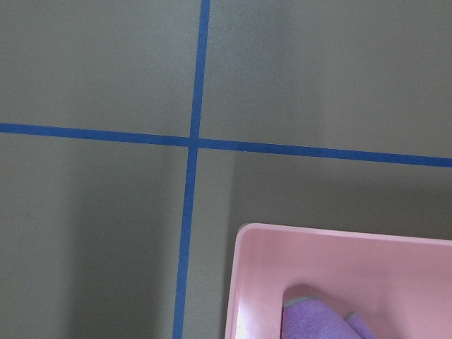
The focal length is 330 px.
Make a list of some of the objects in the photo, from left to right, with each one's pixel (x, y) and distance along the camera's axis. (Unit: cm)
purple cloth: [303, 318], 31.3 cm
pink plastic tray: [401, 287], 34.6 cm

